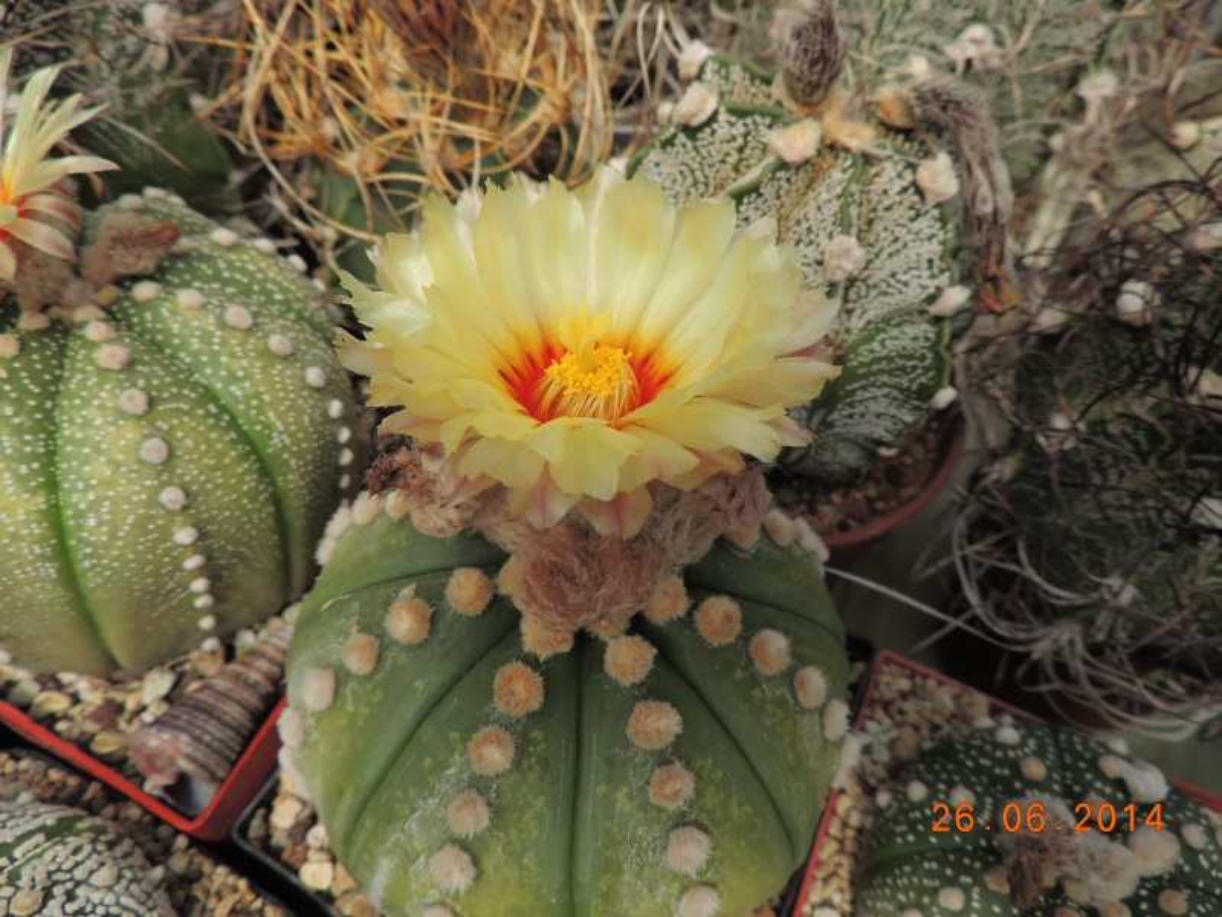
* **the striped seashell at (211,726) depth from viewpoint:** 0.163 m
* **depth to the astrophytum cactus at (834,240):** 0.155 m
